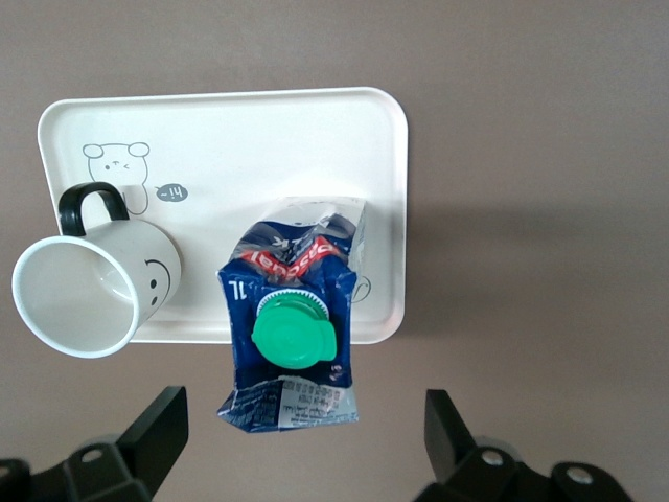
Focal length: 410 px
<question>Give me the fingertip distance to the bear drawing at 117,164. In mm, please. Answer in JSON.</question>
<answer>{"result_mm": 290}</answer>
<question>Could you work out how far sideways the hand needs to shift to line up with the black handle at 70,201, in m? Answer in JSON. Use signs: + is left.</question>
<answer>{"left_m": 0.177}</answer>
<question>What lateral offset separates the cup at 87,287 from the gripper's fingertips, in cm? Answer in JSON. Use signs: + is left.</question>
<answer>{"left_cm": 20.2}</answer>
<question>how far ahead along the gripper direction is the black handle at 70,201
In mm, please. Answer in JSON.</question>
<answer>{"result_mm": 132}</answer>
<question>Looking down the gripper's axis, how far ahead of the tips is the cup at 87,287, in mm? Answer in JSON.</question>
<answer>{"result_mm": 186}</answer>
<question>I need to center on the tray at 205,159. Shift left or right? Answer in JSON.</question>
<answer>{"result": "left"}</answer>
